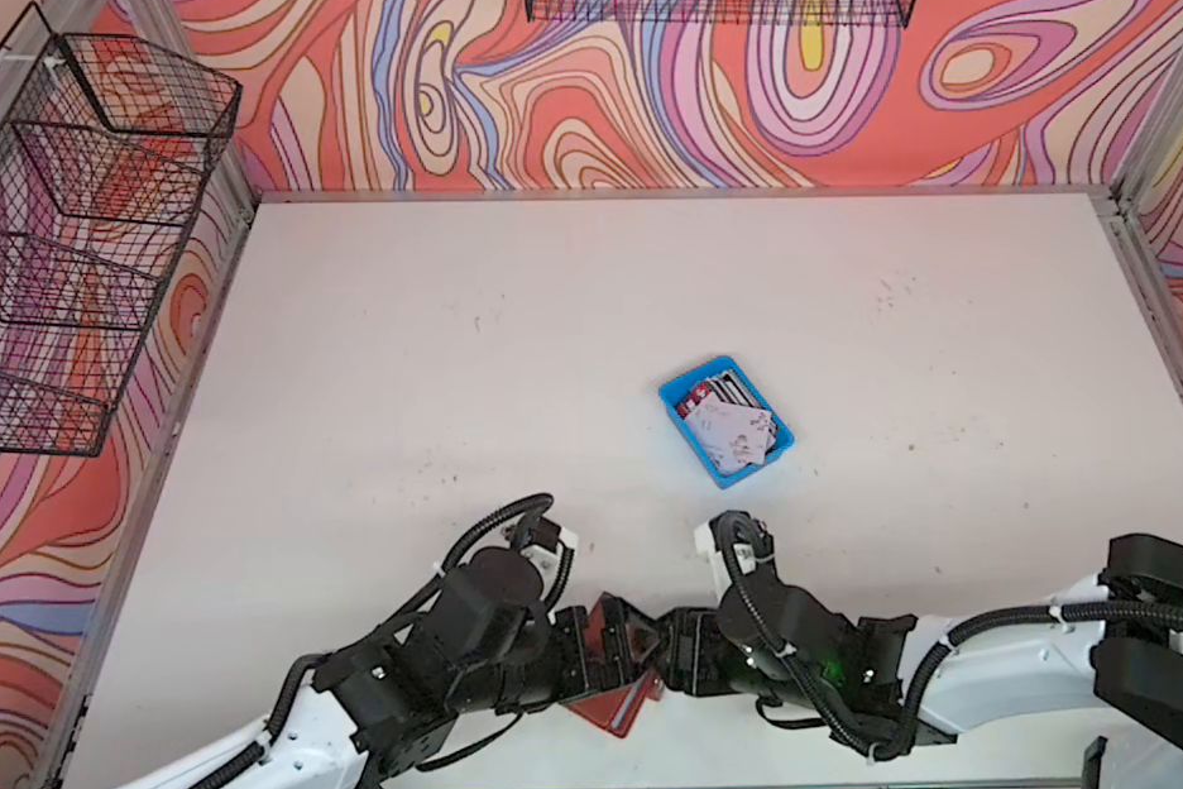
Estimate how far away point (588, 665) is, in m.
0.704
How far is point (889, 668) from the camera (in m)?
0.643
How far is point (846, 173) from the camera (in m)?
1.269
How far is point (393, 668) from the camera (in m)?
0.626
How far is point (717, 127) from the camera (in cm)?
121.8
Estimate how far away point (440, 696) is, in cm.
63.1
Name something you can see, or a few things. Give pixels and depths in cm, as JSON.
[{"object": "blue plastic tray", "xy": [673, 395], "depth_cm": 100.7}, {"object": "white VIP card", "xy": [738, 436], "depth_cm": 95.5}, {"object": "stack of cards in tray", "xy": [723, 395], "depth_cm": 99.2}]
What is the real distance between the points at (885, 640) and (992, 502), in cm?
33.9
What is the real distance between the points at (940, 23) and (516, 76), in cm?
51.6
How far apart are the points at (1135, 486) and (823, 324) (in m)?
0.370
